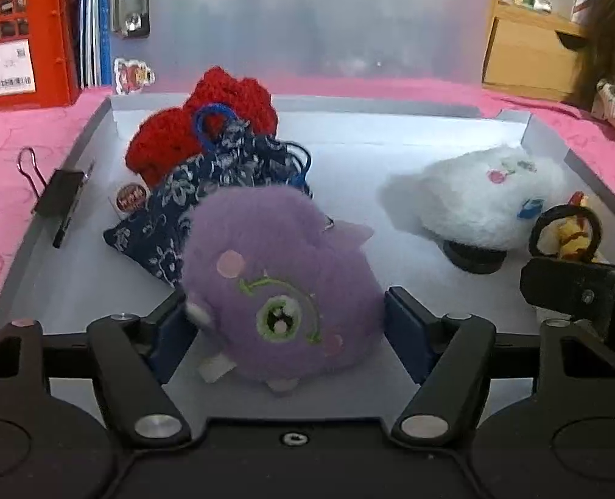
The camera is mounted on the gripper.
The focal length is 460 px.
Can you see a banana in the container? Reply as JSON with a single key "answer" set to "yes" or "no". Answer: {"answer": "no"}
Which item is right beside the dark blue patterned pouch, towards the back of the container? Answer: A red, knitted-looking item is right beside the pouch, behind it.
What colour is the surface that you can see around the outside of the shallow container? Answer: The surface around the container is pink.
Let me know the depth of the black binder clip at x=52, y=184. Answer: Around 7.0 inches
